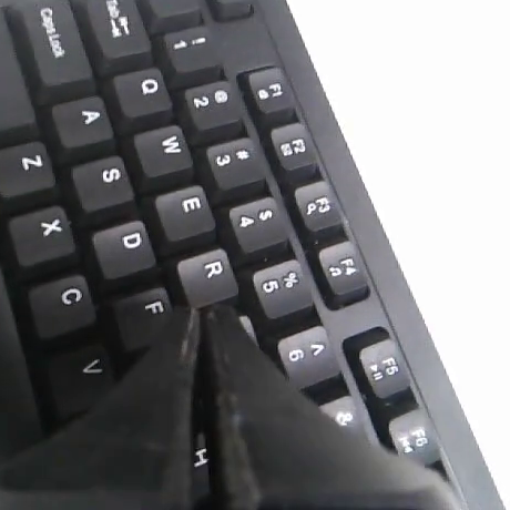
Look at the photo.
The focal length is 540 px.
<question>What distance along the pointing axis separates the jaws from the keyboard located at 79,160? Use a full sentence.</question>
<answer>Counting only the direction the gripper points, the keyboard located at 79,160 is ahead of the jaw tips by 4.7 centimeters.</answer>
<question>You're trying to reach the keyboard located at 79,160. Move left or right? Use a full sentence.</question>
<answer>The keyboard located at 79,160 lies to the gripper's left.</answer>
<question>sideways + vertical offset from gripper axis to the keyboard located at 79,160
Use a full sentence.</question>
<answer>The in-plane displacement from the gripper axis to the keyboard located at 79,160 amounts to 3.2 centimeters to the left and 3.7 centimeters up.</answer>
